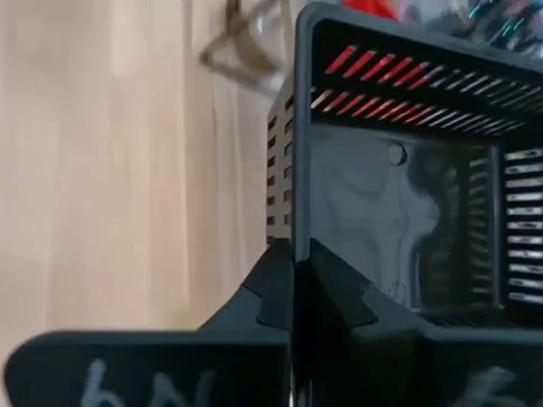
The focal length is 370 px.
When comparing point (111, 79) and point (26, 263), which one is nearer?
point (26, 263)

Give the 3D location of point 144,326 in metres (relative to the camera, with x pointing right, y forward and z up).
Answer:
(-0.123, 0.345, -0.118)

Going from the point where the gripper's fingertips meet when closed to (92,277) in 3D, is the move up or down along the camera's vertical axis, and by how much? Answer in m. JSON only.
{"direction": "down", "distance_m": 0.047}

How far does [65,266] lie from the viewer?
0.301 metres

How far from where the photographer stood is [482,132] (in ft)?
0.708

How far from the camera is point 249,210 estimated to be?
50.9 cm

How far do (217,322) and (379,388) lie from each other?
0.027m

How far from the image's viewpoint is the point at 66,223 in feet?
1.017

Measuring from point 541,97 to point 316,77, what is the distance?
11.0cm

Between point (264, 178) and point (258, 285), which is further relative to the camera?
point (264, 178)

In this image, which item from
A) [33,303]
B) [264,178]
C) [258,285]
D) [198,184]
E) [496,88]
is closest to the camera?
[258,285]

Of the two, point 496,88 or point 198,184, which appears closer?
point 496,88

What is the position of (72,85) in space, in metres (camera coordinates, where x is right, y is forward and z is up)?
(-0.193, 0.344, 0.115)

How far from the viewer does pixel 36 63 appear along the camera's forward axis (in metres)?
0.321

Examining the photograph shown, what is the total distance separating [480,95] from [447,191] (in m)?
0.059

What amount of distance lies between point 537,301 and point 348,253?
0.111 meters

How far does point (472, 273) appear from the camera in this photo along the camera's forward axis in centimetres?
21.5

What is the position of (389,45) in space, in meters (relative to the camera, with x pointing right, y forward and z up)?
(0.042, 0.134, 0.057)

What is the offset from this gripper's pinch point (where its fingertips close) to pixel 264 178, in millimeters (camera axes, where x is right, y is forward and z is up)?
(-16, 443, 57)

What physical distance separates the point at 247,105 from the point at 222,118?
0.228ft

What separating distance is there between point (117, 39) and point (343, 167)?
0.339m

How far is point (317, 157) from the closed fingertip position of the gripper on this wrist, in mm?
85

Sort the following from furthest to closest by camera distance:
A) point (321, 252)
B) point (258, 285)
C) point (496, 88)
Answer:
point (496, 88), point (321, 252), point (258, 285)

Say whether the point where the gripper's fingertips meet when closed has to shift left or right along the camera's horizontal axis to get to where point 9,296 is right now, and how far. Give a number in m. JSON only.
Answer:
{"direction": "left", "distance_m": 0.203}

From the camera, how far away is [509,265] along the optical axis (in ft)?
0.715

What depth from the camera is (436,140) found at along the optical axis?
8.39 inches

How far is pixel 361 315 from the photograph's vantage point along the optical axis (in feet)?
0.220
